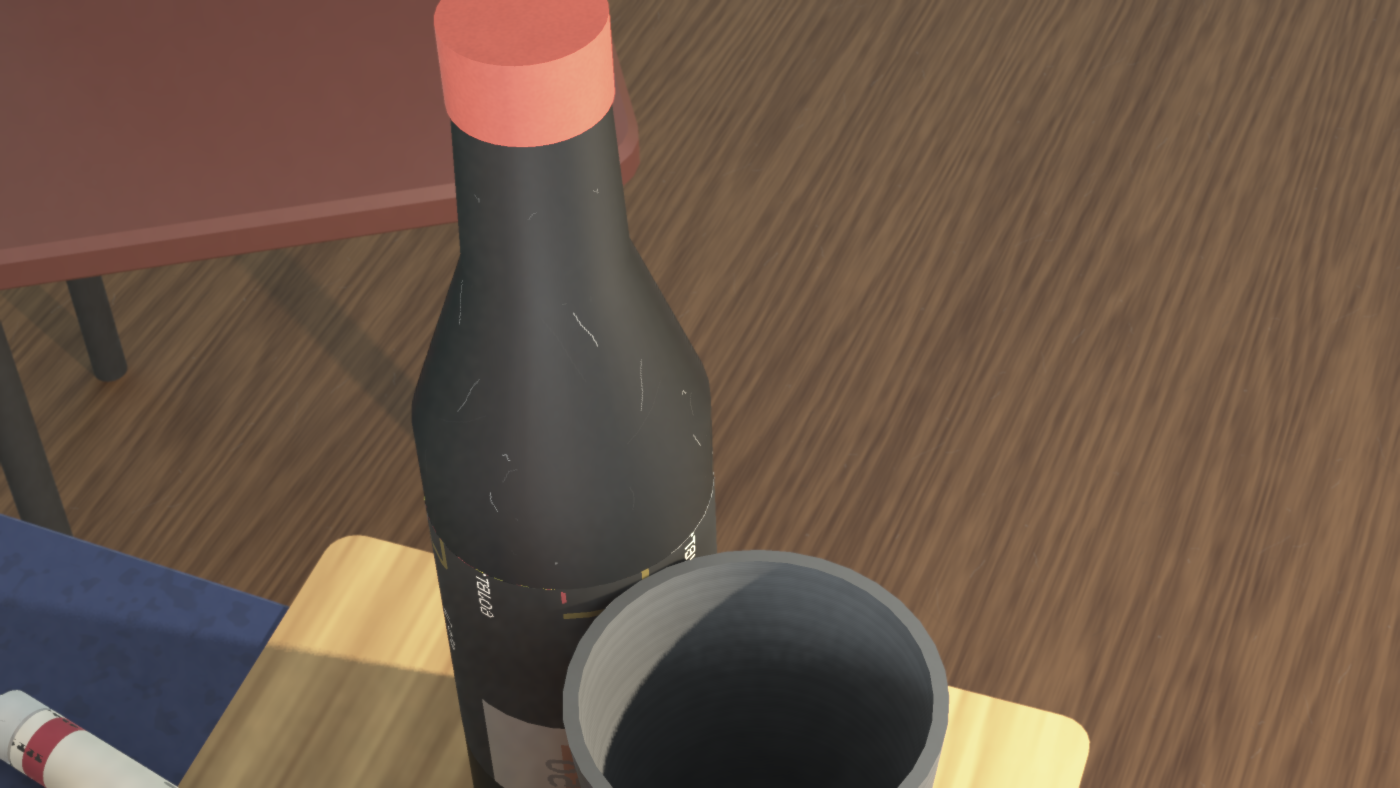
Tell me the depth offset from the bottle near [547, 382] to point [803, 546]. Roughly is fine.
Approximately 131 centimeters
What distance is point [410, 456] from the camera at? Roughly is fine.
Approximately 181 centimeters
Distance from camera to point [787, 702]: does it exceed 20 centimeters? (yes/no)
Yes
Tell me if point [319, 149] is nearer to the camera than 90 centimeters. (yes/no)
No
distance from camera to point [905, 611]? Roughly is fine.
Approximately 44 centimeters
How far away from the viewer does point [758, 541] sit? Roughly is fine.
Approximately 173 centimeters
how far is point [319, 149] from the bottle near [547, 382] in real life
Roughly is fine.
Approximately 97 centimeters
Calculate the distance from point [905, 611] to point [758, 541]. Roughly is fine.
Approximately 129 centimeters
